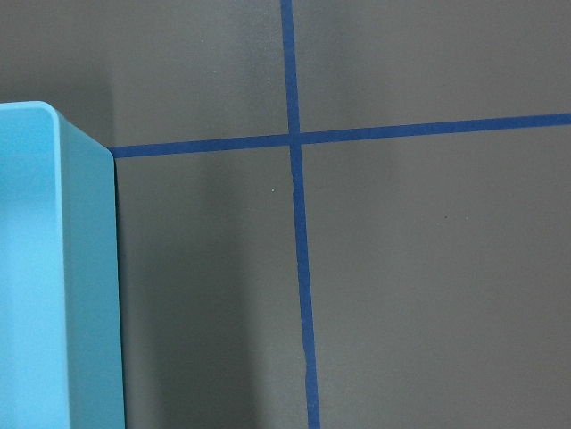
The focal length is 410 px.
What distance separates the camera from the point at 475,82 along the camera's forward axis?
37.2 cm

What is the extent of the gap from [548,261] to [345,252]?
0.179 m

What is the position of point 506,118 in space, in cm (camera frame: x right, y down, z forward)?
(19.8, -8.5, 37.0)

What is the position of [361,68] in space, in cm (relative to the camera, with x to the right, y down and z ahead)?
(6.9, -13.2, 37.5)

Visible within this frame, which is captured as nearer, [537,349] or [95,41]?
[537,349]

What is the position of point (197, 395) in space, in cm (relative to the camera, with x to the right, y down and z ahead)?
(-7.8, 16.2, 36.5)

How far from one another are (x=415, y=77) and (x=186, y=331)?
12.12 inches

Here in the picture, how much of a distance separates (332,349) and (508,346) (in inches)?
6.09

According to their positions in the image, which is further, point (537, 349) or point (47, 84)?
point (47, 84)

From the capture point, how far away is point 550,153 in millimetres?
367

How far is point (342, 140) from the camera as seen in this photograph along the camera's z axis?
37.3cm

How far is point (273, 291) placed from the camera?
0.368 metres

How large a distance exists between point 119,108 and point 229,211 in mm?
140

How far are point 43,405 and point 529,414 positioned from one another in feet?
1.407

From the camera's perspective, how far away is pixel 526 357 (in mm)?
359

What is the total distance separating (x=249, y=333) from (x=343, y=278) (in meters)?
0.097

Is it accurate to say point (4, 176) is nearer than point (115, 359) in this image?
No

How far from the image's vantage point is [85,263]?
29.9 centimetres

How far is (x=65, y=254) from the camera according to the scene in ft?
0.886

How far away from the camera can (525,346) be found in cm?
36.0

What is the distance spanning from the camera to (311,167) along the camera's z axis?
37.2cm
